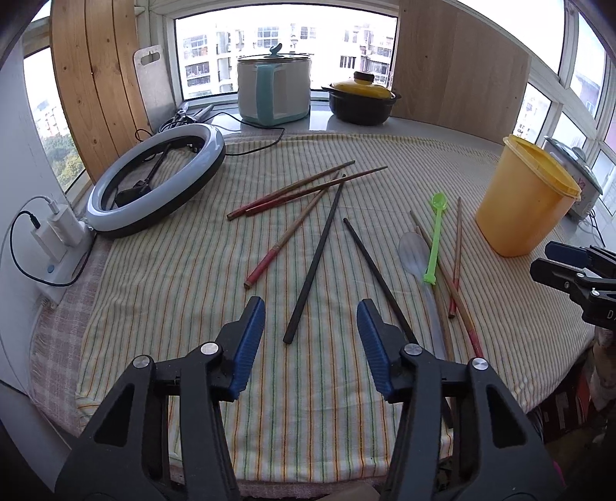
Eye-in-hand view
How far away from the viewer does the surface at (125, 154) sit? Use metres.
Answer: 0.324 m.
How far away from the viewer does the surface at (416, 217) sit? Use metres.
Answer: 0.284 m.
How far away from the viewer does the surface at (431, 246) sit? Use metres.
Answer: 0.251 m.
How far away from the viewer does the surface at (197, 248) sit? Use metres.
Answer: 0.233 m.
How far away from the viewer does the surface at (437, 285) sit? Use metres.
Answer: 0.221 m.
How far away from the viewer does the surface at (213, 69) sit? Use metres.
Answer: 0.511 m.
